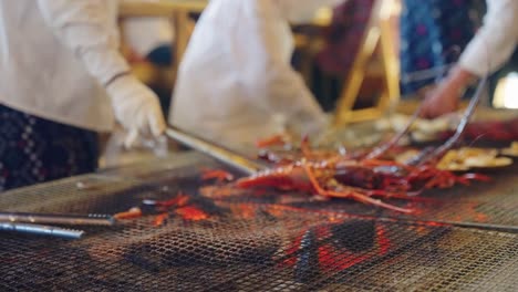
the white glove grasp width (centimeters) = 8
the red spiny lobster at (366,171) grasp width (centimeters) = 9
